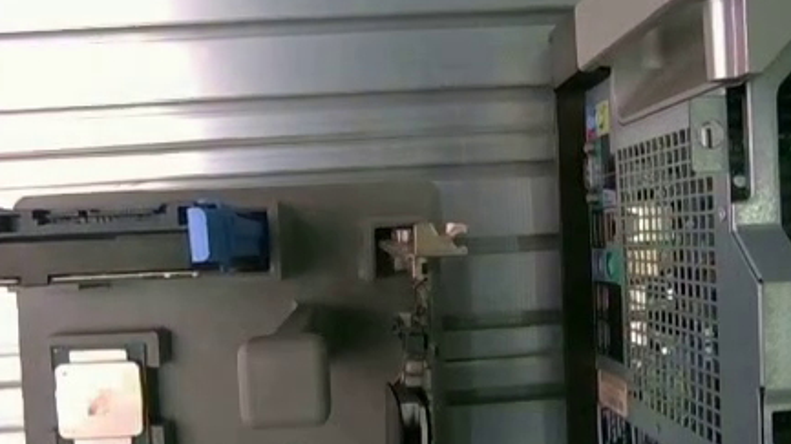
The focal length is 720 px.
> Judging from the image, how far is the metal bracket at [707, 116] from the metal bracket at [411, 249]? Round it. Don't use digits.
Four inches
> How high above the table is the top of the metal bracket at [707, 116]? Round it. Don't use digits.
Six inches
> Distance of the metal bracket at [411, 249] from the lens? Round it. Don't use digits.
Ten inches
